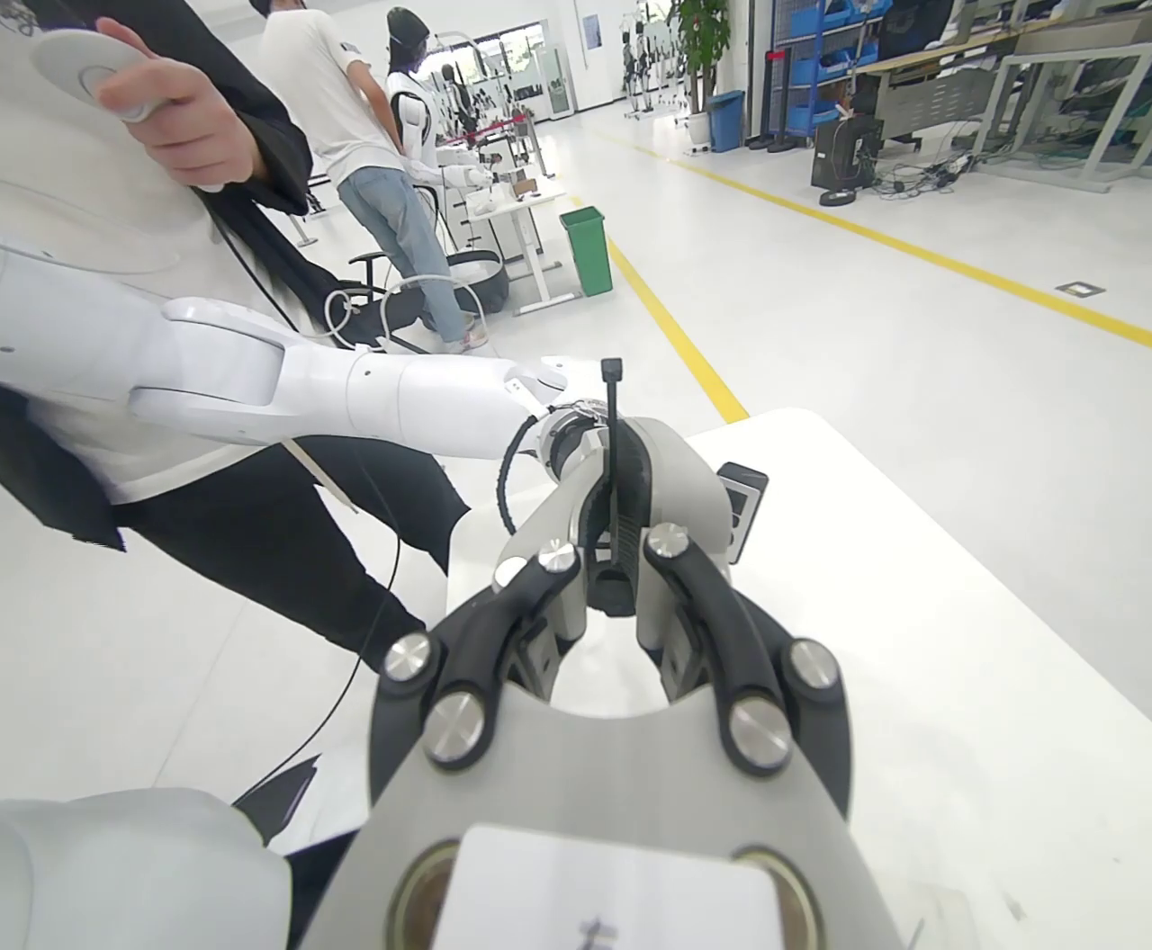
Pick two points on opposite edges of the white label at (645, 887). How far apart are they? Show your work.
True size ≈ 3.6 cm
Edges: (449, 887), (774, 887)
Apparent size = 774 − 449 = 325 px
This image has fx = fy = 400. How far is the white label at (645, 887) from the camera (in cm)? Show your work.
Depth = focal length × true size / apparent size = 400 × 3.6 / 325 = 4.4 cm
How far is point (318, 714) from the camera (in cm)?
115.3
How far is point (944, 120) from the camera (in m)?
3.067
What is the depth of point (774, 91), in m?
4.432
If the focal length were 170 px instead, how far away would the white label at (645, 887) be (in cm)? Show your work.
Depth = focal length × true size / apparent size = 170 × 3.6 / 325 = 1.9 cm
